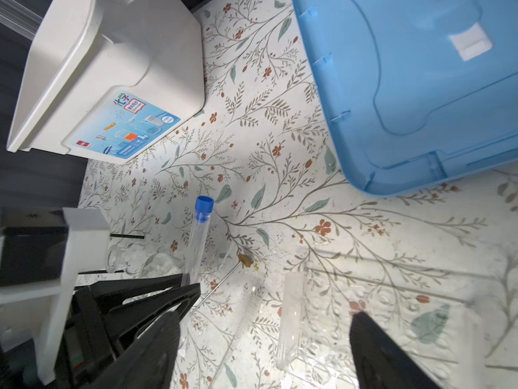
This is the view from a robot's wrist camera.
Laying a cloth over one half of the frame, left or right, which half leaves the lid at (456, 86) uncovered?
=> Left.
On which side should I place a label so it stays clear of the lid, left or right?
=> Left.
If I rotate the picture 90 degrees clockwise, is the gripper below or above the test tube?
=> Below.
